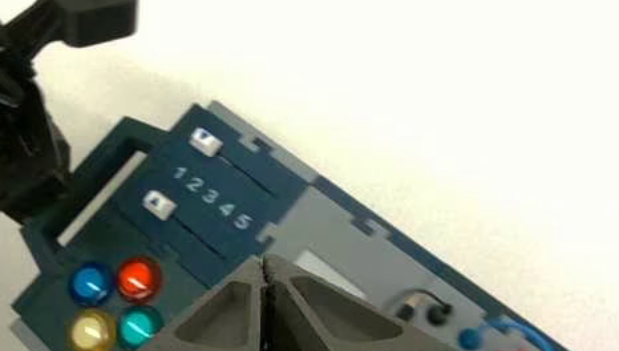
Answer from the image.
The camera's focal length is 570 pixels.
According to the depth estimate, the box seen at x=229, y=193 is 38.5cm from the camera.
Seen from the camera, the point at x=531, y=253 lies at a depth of 46.6cm.
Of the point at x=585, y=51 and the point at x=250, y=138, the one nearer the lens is the point at x=250, y=138.
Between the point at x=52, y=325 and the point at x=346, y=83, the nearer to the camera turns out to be the point at x=52, y=325.
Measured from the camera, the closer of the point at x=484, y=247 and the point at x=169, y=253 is the point at x=169, y=253.
